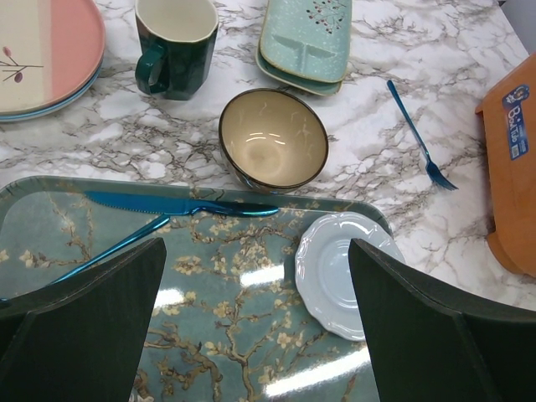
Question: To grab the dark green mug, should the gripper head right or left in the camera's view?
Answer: left

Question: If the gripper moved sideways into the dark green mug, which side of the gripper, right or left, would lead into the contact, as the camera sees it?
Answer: left

